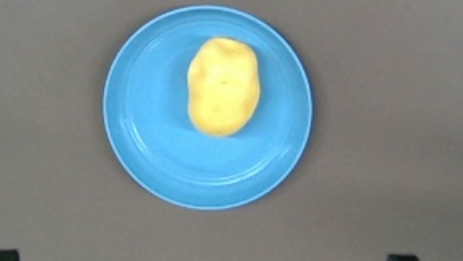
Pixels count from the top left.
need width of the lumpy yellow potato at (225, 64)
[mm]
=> 64
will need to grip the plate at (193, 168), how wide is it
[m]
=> 0.199
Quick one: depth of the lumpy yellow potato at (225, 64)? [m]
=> 0.558
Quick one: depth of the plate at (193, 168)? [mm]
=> 615
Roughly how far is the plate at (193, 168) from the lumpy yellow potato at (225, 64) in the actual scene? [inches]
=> 4.9
